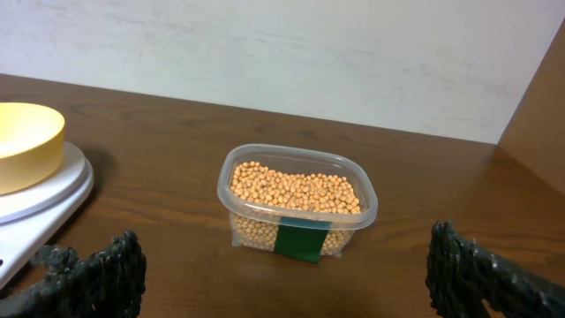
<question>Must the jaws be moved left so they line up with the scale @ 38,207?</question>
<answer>yes</answer>
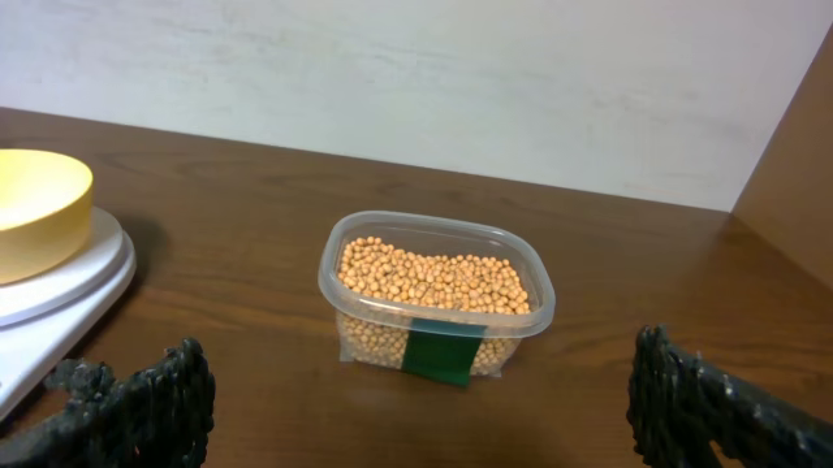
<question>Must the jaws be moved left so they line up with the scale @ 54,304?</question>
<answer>yes</answer>
